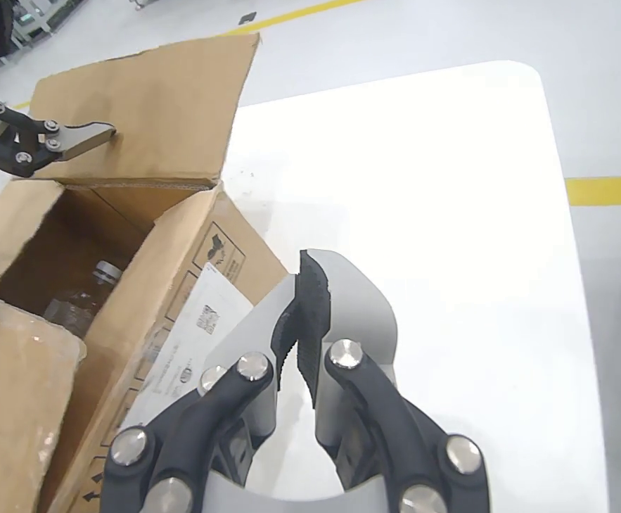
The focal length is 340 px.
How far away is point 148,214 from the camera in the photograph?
12.52 inches

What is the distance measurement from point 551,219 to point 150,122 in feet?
1.184

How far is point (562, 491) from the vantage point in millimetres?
208

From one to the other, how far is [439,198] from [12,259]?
1.340 feet

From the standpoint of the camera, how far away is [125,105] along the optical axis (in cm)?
28.9

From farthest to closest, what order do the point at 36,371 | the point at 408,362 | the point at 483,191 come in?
1. the point at 483,191
2. the point at 408,362
3. the point at 36,371

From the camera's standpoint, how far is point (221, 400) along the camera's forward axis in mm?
75

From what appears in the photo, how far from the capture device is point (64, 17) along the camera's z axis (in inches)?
149.97

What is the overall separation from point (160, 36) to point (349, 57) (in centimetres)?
172.9

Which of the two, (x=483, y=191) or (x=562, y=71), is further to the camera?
(x=562, y=71)

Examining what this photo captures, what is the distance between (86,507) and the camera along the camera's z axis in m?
0.174

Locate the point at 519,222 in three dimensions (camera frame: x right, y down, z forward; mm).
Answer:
(196, -32, 315)

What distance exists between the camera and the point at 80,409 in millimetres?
187

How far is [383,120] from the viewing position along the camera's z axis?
442 mm

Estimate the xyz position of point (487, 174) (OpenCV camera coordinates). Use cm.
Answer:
(18.3, -8.5, 35.3)

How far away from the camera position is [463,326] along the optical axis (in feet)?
0.936

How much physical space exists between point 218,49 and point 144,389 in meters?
0.248

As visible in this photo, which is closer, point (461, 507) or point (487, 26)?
point (461, 507)

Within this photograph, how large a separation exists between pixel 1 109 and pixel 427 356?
1.220 ft

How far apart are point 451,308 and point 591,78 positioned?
135.5cm

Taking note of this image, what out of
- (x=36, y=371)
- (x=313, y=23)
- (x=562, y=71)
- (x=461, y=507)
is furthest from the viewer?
(x=313, y=23)

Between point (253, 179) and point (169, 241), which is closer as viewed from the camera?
point (169, 241)

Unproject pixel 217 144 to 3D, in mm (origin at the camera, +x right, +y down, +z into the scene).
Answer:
(-66, -79, 241)
